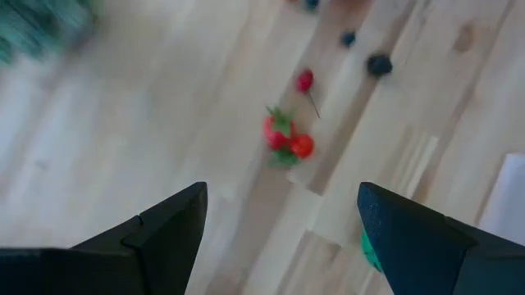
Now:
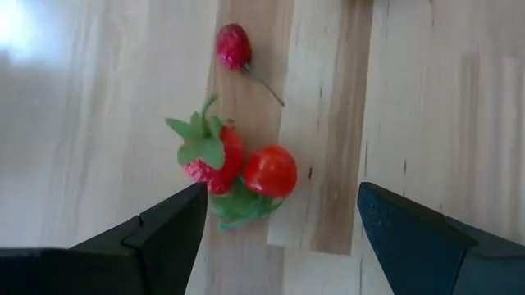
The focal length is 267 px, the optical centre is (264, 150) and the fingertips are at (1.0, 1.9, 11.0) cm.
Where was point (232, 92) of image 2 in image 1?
[297, 102]
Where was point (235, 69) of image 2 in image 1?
[302, 91]
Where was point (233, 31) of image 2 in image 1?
[309, 75]
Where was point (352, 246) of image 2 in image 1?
[325, 192]
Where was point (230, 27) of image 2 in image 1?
[306, 70]
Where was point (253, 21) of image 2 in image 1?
[318, 70]
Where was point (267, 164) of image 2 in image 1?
[302, 141]
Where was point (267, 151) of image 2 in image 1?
[304, 136]
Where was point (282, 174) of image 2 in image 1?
[306, 148]
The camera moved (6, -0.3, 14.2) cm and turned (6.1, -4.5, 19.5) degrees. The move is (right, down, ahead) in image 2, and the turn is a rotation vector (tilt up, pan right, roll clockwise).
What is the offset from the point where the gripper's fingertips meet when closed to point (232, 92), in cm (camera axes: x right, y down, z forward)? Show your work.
Match in image 1: (297, 102)
Lens distortion: small
With the camera's turn undone = (297, 102) rotated by (-6.1, 4.5, -19.5) degrees = (304, 118)
Shift in x = 304 - 232 = 72 px
Pixels from centre = 304 - 264 = 40 px
Depth = (focal length × move right - pixels from centre × move ahead) / shift = (267 × 6 - 40 × 14.2) / 72 = (1602 - 568) / 72 = 1034 / 72 = 14.4 cm
Right of the camera = (x - centre x) × depth / focal length = (232 - 264) × 14.4 / 267 = -1.7 cm
Down from the camera = (y - centre y) × depth / focal length = (92 - 150) × 14.4 / 267 = -3.1 cm
Offset = (right, down, depth) - fingertips = (-1.7, -3.1, 14.4) - (1.0, 1.9, 11.0) = (-2.7, -5.0, 3.4) cm
Would closing now pinch that exact spot? no
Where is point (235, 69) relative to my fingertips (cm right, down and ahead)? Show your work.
Match in image 1: (302, 91)
Lens distortion: small
With the camera's turn undone = (302, 91) rotated by (-6.1, 4.5, -19.5) degrees = (305, 107)
Shift in x = 305 - 235 = 70 px
Pixels from centre = 305 - 264 = 41 px
Depth = (focal length × move right - pixels from centre × move ahead) / shift = (267 × 6 - 41 × 14.2) / 70 = (1602 - 582.2) / 70 = 1019.8 / 70 = 14.6 cm
Right of the camera = (x - centre x) × depth / focal length = (235 - 264) × 14.6 / 267 = -1.6 cm
Down from the camera = (y - centre y) × depth / focal length = (69 - 150) × 14.6 / 267 = -4.4 cm
Offset = (right, down, depth) - fingertips = (-1.6, -4.4, 14.6) - (1.0, 1.9, 11.0) = (-2.6, -6.3, 3.6) cm
Would closing now pinch that exact spot? no
